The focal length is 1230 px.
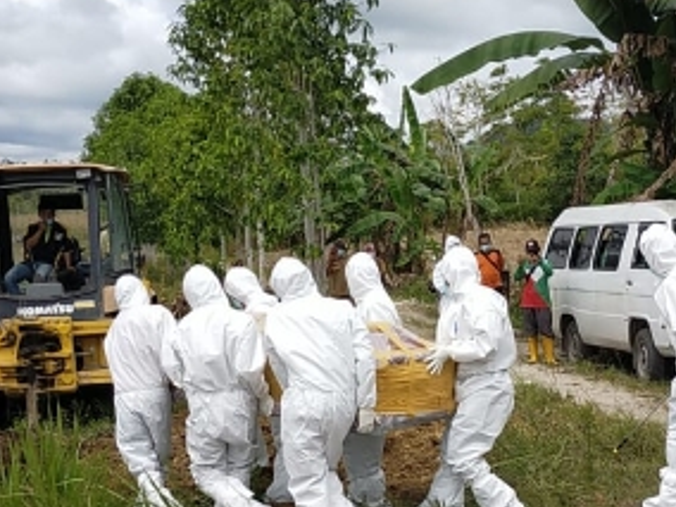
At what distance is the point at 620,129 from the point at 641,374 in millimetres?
6276

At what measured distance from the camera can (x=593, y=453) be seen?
857 cm

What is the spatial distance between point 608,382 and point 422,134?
39.4 ft

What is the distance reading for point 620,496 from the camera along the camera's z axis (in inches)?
293

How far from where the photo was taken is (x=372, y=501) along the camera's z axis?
23.6ft

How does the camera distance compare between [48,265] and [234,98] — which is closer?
[48,265]

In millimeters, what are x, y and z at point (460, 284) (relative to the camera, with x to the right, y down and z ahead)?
(685, 174, 6814)

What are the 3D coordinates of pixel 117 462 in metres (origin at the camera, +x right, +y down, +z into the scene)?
(-1.52, 1.45, 8.52)

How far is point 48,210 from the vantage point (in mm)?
11308

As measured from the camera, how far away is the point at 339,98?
52.0 feet

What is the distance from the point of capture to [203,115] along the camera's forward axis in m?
17.0

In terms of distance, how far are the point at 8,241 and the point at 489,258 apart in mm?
6429

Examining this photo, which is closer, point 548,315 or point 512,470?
point 512,470

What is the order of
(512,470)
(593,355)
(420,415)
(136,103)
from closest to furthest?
(420,415), (512,470), (593,355), (136,103)

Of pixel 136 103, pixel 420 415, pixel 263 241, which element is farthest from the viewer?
pixel 136 103

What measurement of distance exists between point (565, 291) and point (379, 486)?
7.98 metres

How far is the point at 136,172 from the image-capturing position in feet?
93.2

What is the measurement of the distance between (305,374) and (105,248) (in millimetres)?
5015

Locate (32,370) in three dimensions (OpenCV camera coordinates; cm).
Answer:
(-238, 92, 968)

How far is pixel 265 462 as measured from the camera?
800 cm

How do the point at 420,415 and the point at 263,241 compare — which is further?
the point at 263,241

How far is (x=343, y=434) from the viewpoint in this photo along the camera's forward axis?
638 centimetres

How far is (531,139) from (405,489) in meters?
25.1
